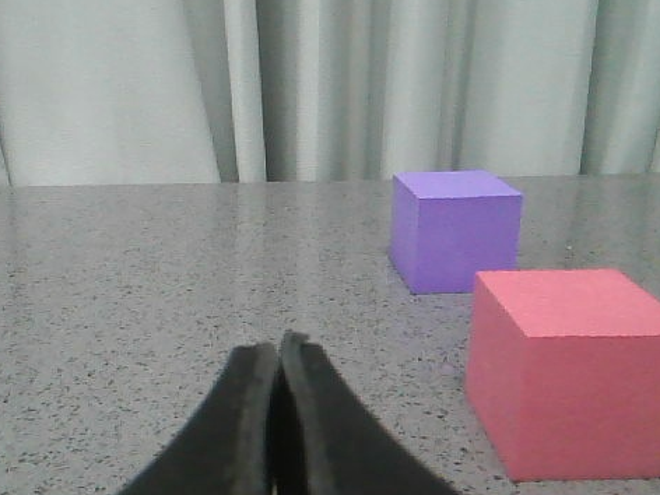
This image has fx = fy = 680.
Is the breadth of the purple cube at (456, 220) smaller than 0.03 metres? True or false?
False
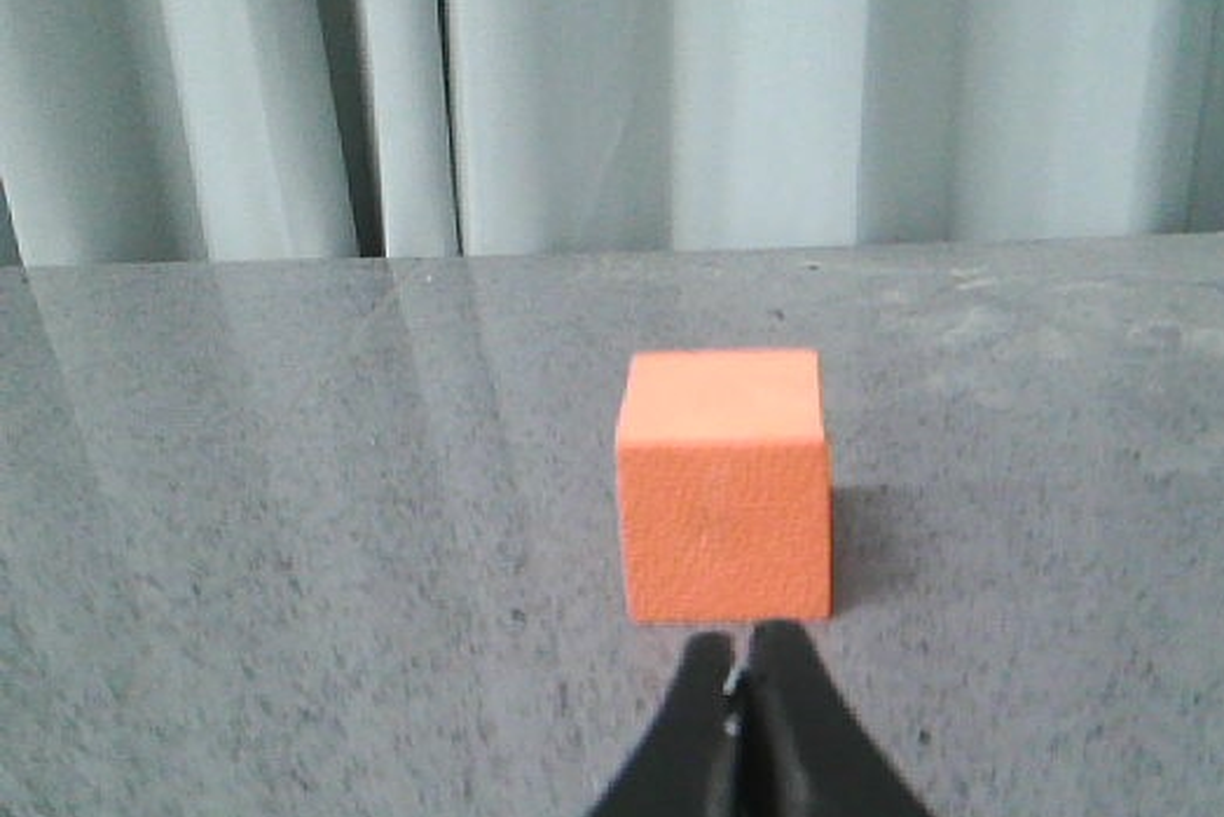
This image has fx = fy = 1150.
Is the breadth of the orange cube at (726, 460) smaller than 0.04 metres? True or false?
False
